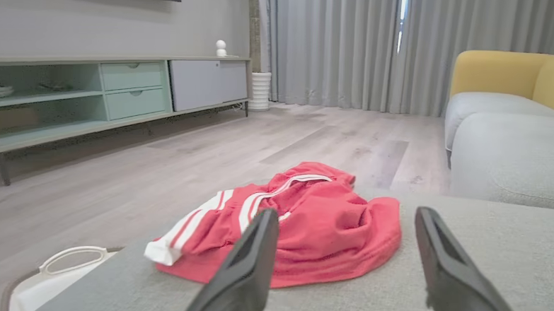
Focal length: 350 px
the surface at 432,13 depth ... 3.34 m.
camera-to-surface at 122,69 distance ... 2.06 m.
the surface at 206,7 vs the surface at 175,89 nearer ... The surface at 175,89.
dist the surface at 122,69 to the surface at 298,100 ... 2.35 m.
extra depth of the surface at 298,100 over the surface at 140,283 ... 3.83 m.
the surface at 411,81 range from camera ... 3.56 m.
